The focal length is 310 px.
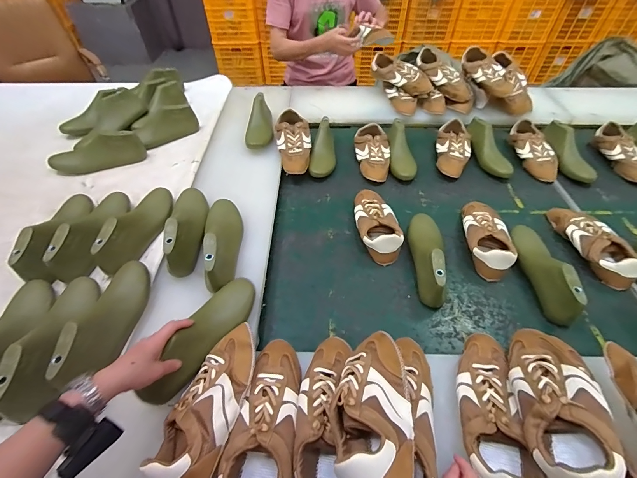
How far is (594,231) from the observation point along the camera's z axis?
73.3 centimetres

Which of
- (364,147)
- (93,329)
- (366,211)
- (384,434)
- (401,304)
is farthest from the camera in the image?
(364,147)

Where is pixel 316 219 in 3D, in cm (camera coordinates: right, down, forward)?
(-0.5, -5.3, 84.7)

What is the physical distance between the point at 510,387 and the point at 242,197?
2.278 feet

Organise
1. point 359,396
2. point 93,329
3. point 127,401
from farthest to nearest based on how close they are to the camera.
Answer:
point 93,329
point 127,401
point 359,396

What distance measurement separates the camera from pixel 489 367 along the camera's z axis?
509mm

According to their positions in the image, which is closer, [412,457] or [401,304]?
[412,457]

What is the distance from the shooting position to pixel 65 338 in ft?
1.589

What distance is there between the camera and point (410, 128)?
1.132m

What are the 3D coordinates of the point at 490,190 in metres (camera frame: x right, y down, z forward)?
(0.509, -0.144, 0.918)

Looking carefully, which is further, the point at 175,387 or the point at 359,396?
the point at 175,387

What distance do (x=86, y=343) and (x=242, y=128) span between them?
2.489 feet

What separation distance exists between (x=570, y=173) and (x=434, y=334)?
2.420 ft

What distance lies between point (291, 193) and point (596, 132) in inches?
40.96

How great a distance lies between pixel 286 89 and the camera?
1263mm

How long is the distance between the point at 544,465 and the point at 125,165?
113.1 centimetres

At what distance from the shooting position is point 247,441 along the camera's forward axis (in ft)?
1.376

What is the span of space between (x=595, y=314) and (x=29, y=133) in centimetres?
166.6

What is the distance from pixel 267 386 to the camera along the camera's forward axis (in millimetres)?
487

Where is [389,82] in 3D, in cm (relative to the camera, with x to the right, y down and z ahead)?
(26.1, -57.0, 113.8)

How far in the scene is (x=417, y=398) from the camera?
465 mm

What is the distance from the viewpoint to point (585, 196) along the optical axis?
91.0 centimetres
